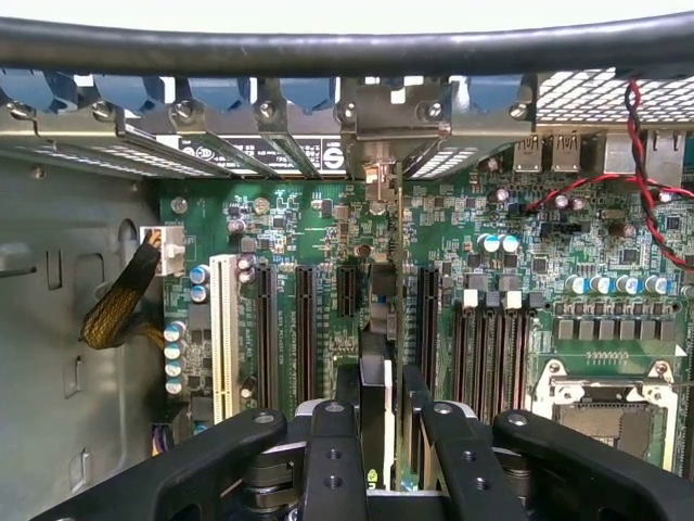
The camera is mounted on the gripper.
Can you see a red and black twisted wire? Yes, there is a red and black twisted wire on the right side.
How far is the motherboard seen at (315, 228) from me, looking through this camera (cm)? 21.8 cm.
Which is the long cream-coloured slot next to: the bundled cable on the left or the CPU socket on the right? The bundled cable on the left
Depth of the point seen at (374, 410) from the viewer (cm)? 12.9 cm.
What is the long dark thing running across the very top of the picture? It is a thick black tube or cable.
